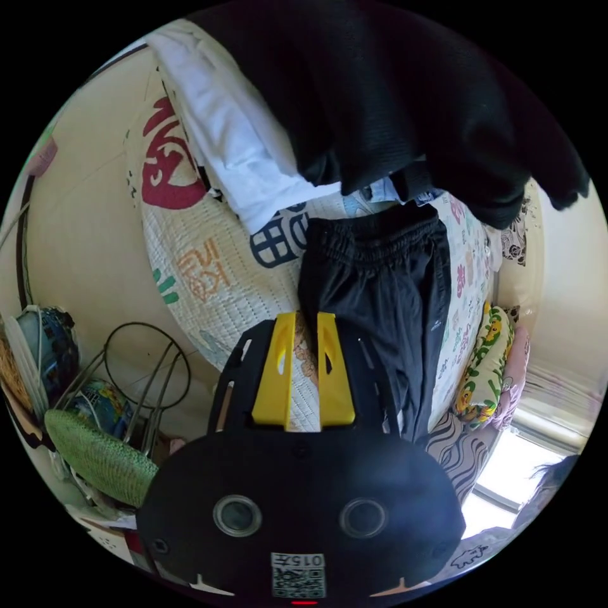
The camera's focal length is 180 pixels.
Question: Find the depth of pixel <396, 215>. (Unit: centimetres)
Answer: 29 cm

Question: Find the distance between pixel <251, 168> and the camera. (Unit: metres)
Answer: 0.10 m

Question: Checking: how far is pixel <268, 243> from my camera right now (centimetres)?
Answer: 20 cm

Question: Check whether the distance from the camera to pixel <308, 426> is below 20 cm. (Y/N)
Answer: N

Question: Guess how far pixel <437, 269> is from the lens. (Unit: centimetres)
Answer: 34 cm

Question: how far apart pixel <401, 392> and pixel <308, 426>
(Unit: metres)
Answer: 0.27 m

